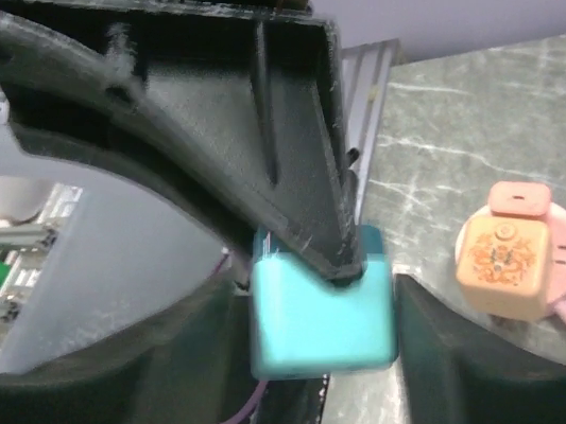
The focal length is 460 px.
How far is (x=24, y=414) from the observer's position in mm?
46

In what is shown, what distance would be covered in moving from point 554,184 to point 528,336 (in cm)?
14.4

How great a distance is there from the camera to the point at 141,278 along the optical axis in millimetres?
603

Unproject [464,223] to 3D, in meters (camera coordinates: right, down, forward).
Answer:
(0.172, 0.010, 0.420)

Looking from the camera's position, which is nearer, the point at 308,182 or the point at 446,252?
the point at 308,182

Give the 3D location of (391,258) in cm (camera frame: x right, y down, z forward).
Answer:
(10.6, 4.5, 44.1)

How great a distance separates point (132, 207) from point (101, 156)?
1.826ft

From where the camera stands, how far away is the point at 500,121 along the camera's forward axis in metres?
0.46

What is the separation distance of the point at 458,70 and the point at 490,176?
0.524ft

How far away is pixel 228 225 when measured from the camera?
0.524 feet

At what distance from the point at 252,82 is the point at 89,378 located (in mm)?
98

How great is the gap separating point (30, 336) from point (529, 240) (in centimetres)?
64.1

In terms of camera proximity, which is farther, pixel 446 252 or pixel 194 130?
pixel 446 252

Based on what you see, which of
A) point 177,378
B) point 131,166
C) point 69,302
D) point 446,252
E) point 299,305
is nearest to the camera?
point 177,378

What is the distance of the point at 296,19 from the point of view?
0.14 meters

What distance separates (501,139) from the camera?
0.45m

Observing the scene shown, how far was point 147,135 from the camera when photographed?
134 mm

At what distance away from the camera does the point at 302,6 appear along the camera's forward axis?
0.14 m

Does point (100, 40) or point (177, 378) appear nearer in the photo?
point (177, 378)

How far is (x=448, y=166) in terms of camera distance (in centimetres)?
46.1

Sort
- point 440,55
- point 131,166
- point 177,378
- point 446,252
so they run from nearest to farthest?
point 177,378
point 131,166
point 446,252
point 440,55

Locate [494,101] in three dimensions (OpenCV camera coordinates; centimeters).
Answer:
(22.6, -11.9, 47.4)

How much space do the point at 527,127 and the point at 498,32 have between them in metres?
0.15
